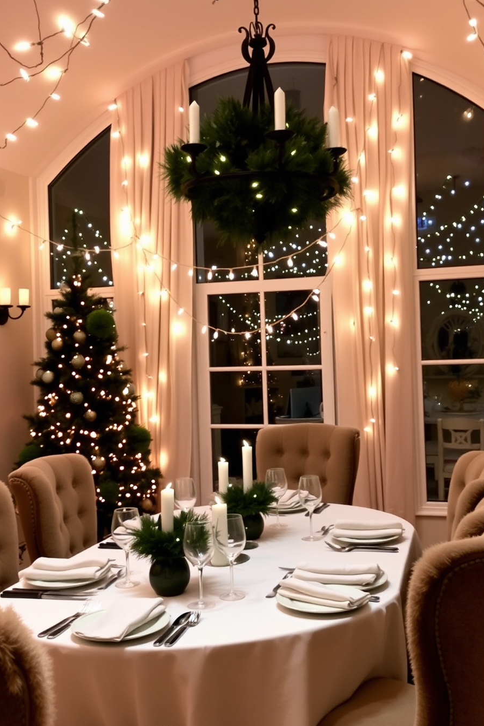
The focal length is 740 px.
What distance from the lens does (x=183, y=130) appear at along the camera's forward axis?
5.26 metres

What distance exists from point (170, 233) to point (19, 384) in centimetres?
158

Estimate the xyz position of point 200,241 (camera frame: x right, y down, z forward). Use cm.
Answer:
(-31, -89, 542)

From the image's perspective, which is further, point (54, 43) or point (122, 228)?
point (122, 228)

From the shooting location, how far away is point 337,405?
5.04 meters

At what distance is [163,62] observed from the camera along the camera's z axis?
5282 mm

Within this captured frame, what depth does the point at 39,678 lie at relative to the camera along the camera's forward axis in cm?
103

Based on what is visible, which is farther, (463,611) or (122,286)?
(122,286)

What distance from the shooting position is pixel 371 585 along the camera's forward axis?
6.69ft

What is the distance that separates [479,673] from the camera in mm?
1349

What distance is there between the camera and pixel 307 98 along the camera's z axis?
523 cm

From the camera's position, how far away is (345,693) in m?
1.91

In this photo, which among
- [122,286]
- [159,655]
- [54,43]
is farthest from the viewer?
[122,286]

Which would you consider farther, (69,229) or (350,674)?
(69,229)

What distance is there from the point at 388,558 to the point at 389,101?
347 cm

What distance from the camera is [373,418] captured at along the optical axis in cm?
484

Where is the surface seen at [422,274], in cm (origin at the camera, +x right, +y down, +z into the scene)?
(120, -59, 489)

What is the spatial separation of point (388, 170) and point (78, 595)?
366 centimetres

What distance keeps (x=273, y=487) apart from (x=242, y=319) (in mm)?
2681

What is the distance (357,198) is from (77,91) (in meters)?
2.10

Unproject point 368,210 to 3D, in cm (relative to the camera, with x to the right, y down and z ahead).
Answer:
(84, -101, 488)

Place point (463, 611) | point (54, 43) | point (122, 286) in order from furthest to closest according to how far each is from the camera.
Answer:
point (122, 286), point (54, 43), point (463, 611)

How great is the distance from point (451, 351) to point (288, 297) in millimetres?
1176
